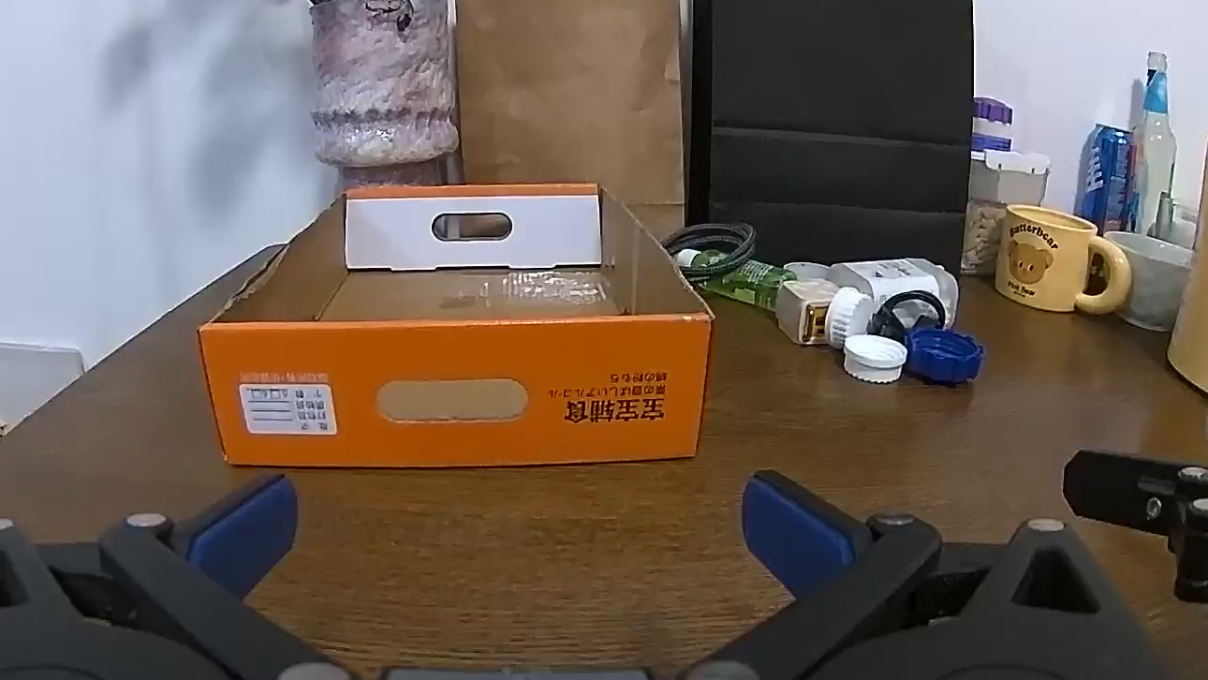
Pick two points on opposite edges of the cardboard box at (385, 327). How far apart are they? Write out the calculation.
Real size ≈ 22.6 cm
Edge pixels: (199, 331), (710, 321)
Size in the image = sqrt((710 - 199)^2 + (331 - 321)^2) = 511 px
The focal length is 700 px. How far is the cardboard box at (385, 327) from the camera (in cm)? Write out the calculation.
Distance from the camera = focal length * real size / size in the image = 700 * 22.6 / 511 = 31.0 cm
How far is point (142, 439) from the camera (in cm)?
34.1
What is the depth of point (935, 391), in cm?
37.6
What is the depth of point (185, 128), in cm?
74.1
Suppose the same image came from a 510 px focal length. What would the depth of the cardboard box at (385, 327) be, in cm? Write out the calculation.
Distance from the camera = focal length * real size / size in the image = 510 * 22.6 / 511 = 22.6 cm
